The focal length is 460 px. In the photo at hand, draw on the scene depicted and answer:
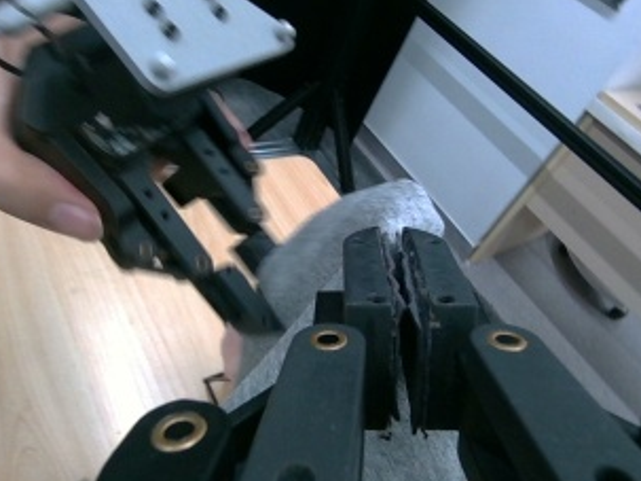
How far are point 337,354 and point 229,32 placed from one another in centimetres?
13.6

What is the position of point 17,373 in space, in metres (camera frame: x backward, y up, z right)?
(-0.432, -0.120, -0.271)

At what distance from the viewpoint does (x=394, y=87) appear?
1786 mm

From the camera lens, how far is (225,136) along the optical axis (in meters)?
0.212

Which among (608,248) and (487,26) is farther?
(487,26)

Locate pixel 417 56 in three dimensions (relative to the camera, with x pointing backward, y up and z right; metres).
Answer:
(-1.659, 0.677, 0.360)

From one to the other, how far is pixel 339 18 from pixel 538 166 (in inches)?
31.31

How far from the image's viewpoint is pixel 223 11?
6.58 inches

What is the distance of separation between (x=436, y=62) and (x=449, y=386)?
169.9 cm

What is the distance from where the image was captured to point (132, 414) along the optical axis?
43.7 centimetres

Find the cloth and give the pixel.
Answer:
(320,242)

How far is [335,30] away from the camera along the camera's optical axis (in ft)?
4.978

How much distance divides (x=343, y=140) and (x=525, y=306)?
0.890 m

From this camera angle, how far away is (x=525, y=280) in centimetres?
169.9

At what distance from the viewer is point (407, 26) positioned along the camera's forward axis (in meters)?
1.440

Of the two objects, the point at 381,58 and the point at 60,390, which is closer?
the point at 60,390

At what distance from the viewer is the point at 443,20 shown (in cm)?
122.8

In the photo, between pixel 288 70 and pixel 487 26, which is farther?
pixel 288 70
